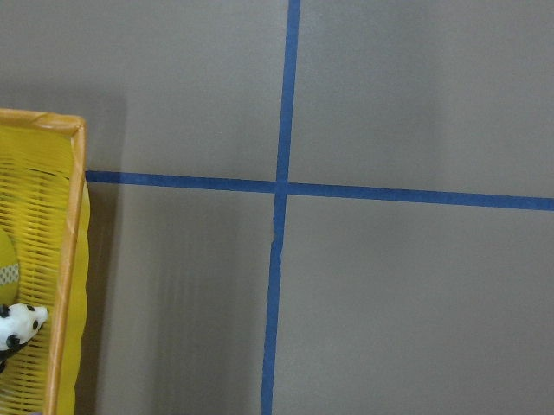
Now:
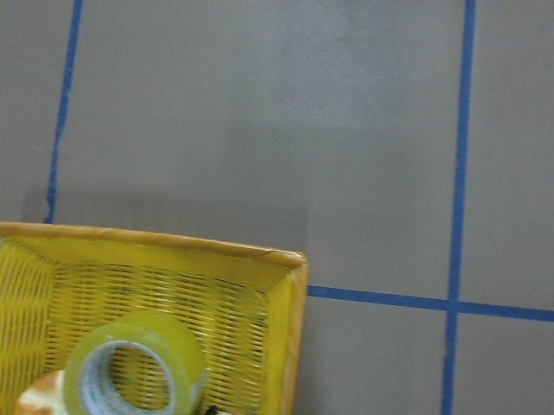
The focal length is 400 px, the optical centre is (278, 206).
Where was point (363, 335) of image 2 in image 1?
[187, 223]
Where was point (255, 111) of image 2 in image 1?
out of view
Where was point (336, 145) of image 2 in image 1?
[158, 19]
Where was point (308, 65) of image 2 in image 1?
out of view
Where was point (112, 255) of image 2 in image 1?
out of view
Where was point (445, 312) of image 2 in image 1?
[274, 194]
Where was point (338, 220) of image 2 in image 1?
[160, 102]
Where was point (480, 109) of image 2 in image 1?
out of view
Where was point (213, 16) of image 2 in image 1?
out of view
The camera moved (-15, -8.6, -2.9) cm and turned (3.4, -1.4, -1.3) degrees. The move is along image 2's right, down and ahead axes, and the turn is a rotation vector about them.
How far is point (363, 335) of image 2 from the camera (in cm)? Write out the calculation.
Match in image 1: (187, 223)
Lens distortion: small
With the camera's turn undone = (187, 223) rotated by (-3.4, 1.4, 1.3) degrees = (196, 245)
Shift in x = 196 − 363 = -167 px
Pixels from centre = 196 − 278 = -82 px
Depth = (focal length × move right − pixels from centre × move ahead) / shift = (400 × (-15) − (-82) × (-2.9)) / (-167) = (-6000 − 237.8) / (-167) = -6237.8 / (-167) = 37.4 cm
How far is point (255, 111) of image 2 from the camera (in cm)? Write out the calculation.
Match in image 1: out of view, so can't triangulate
Depth ≈ 40.2 cm
